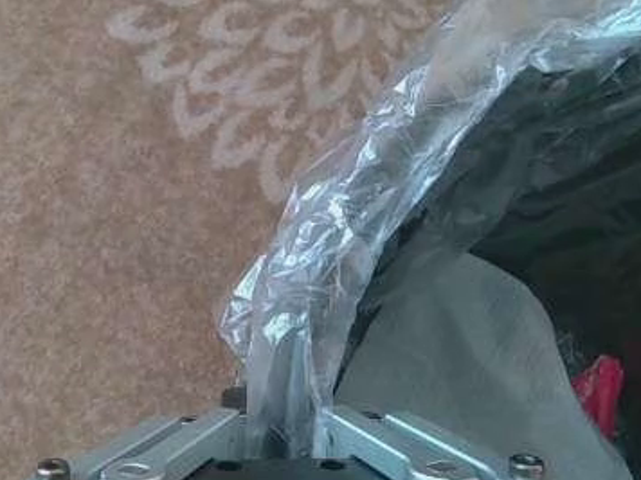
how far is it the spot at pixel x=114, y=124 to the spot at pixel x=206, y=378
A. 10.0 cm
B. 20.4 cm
B
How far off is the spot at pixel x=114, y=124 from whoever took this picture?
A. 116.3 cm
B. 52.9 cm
B
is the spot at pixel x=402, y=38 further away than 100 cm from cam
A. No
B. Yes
A
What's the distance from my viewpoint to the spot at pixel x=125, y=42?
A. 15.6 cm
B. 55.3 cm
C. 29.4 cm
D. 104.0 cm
B
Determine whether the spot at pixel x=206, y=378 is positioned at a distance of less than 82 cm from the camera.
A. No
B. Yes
B
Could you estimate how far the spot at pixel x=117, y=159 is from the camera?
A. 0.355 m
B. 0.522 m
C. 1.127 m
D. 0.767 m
B
